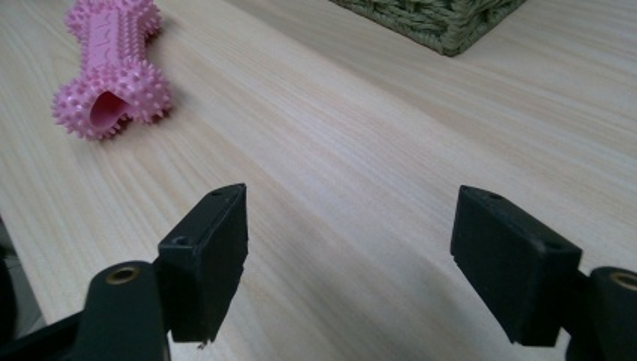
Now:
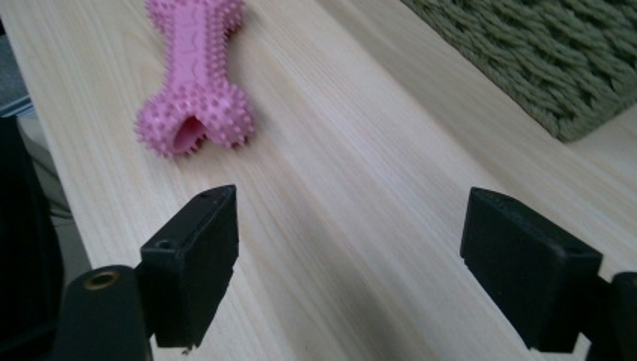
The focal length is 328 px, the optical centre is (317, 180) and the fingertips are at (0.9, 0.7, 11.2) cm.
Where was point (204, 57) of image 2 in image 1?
[116, 45]
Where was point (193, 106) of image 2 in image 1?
[105, 81]
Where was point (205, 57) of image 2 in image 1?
[117, 45]
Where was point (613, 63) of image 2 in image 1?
out of view
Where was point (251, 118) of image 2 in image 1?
[164, 87]
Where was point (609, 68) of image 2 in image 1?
out of view
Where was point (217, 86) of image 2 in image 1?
[126, 62]
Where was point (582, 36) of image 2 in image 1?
out of view
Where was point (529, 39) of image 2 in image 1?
out of view
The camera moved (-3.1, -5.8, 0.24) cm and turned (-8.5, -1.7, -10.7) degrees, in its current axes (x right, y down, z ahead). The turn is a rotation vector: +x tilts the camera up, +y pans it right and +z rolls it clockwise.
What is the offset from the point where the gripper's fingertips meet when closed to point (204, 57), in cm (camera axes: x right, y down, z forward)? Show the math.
Same point in image 1: (116, 45)
Lens distortion: small
Corrected for the turn = (116, 45) rotated by (8.5, 1.7, 10.7) degrees = (148, -51)
Disparity in y = -51 - 57 = -108 px
Pixels from centre = -51 - 180 = -231 px
Depth = (focal length * move down - pixels from centre * move ahead) / disparity = (328 * (-5.8) - (-231) * 0.24) / (-108) = (-1902.4 - (-55.44)) / (-108) = -1846.96 / (-108) = 17.1 cm
Right of the camera = (x - centre x) * depth / focal length = (204 - 317) * 17.1 / 328 = -5.9 cm
Down from the camera = (y - centre y) * depth / focal length = (57 - 180) * 17.1 / 328 = -6.4 cm
Offset = (right, down, depth) - fingertips = (-5.9, -6.4, 17.1) - (0.9, 0.7, 11.2) = (-6.8, -7.1, 5.9) cm
Would closing now pinch that exact spot? no
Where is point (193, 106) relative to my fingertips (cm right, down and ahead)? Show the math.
Same point in image 1: (105, 81)
Lens distortion: small
Corrected for the turn = (105, 81) rotated by (8.5, 1.7, 10.7) degrees = (132, -12)
Disparity in y = -12 - 106 = -118 px
Pixels from centre = -12 - 180 = -192 px
Depth = (focal length * move down - pixels from centre * move ahead) / disparity = (328 * (-5.8) - (-192) * 0.24) / (-118) = (-1902.4 - (-46.08)) / (-118) = -1856.32 / (-118) = 15.7 cm
Right of the camera = (x - centre x) * depth / focal length = (193 - 317) * 15.7 / 328 = -5.9 cm
Down from the camera = (y - centre y) * depth / focal length = (106 - 180) * 15.7 / 328 = -3.5 cm
Offset = (right, down, depth) - fingertips = (-5.9, -3.5, 15.7) - (0.9, 0.7, 11.2) = (-6.8, -4.2, 4.5) cm
Would closing now pinch that exact spot? no
